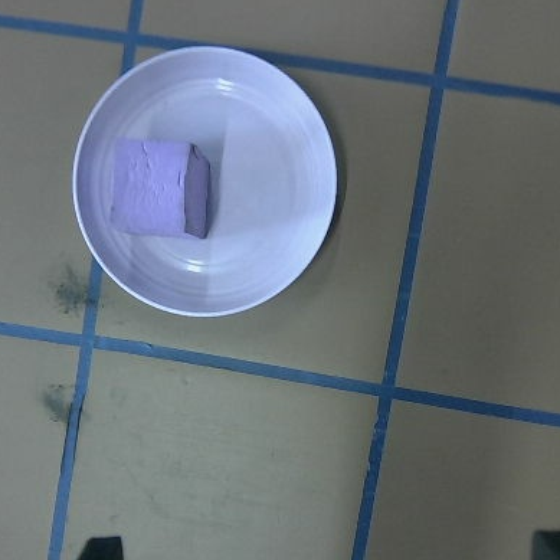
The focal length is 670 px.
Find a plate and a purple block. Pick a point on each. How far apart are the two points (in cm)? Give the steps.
Plate: at (216, 98), depth ≈ 51.5 cm
Purple block: at (159, 174), depth ≈ 46.0 cm
Gap in the image plane ≈ 7.8 cm
Depth gap = 51.5 − 46.0 = 5.5 cm
Distance = √(gap in the image plane² + depth gap²) = √(7.8² + 5.5²) = 9.5 cm
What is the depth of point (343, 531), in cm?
52.3
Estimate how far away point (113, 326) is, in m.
0.532
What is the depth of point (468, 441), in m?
0.513
